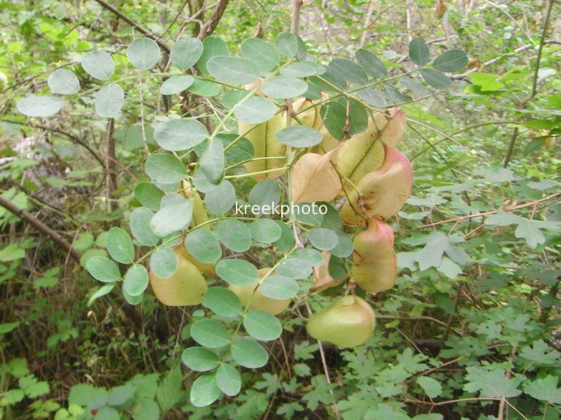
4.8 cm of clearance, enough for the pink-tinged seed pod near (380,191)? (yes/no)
Yes.
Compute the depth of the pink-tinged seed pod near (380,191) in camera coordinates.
About 0.378 m.
